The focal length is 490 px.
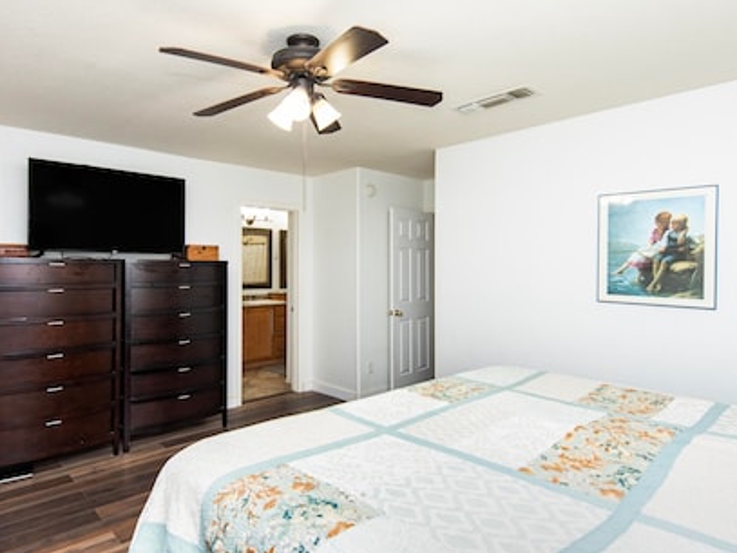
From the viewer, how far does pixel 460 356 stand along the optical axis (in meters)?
4.01

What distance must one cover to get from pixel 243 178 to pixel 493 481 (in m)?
3.87

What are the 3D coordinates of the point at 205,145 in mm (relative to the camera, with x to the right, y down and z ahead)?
(-1328, -1058, 3812)

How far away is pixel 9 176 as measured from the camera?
3248 mm

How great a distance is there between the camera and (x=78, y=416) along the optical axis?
3.19 m

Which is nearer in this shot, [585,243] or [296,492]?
[296,492]

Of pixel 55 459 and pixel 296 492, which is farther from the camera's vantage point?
pixel 55 459

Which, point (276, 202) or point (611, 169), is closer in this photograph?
point (611, 169)

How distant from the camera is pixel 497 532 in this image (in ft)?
3.95

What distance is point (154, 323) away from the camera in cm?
360

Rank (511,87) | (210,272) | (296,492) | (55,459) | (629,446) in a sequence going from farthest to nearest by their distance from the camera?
(210,272) → (55,459) → (511,87) → (629,446) → (296,492)

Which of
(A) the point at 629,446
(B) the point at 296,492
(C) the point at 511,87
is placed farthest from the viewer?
(C) the point at 511,87

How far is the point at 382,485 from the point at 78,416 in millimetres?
2694

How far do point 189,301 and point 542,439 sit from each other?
2886 mm

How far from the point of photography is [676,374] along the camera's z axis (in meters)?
3.04

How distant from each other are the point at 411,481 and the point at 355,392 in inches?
137

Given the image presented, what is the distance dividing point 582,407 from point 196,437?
2848 mm

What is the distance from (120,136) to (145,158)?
1.46 ft

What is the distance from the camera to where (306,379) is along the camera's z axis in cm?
529

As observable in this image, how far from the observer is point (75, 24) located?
1.84 meters

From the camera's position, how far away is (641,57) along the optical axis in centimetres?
239

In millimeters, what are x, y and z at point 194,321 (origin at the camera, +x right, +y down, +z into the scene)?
(-1412, 359, 3856)

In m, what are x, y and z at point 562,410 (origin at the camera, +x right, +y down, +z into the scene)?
(0.80, 0.56, 2.16)
